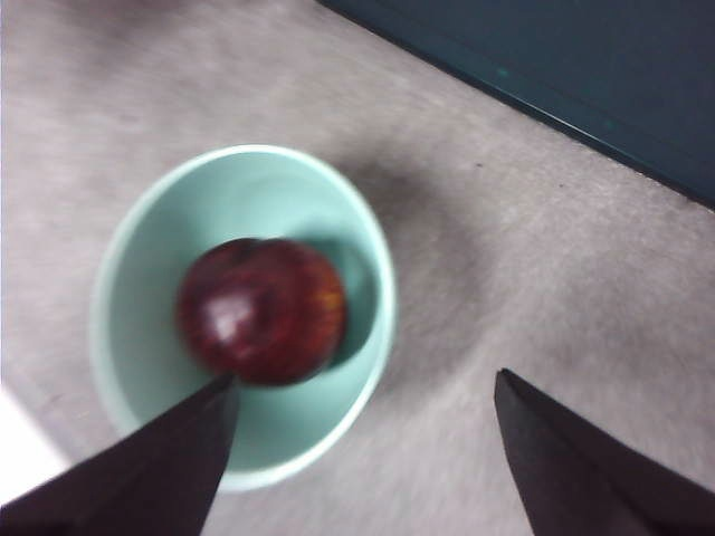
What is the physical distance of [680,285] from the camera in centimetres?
18.7

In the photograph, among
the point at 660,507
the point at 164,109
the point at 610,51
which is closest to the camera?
the point at 660,507

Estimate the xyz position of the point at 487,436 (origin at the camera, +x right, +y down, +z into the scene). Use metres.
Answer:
(0.048, 0.067, 0.200)

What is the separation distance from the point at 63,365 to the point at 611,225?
10.94 inches

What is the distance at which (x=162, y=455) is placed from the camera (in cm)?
8.5

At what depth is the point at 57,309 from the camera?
0.916 ft

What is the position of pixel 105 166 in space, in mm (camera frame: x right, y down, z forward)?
(-146, -56, 284)

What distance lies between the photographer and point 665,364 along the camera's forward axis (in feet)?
0.604

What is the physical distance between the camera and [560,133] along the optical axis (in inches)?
8.21

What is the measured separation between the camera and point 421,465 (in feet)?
0.676

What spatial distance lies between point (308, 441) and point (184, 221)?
0.325 ft

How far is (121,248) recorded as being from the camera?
18.8 centimetres

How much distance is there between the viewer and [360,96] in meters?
0.241

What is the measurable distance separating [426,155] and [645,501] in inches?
6.97

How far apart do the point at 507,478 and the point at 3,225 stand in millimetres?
311

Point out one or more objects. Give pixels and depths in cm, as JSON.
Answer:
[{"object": "plum", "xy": [263, 309], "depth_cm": 17.4}, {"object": "bowl", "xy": [146, 235], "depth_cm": 19.4}]

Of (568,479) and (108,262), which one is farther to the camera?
(108,262)

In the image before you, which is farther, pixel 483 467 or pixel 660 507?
pixel 483 467
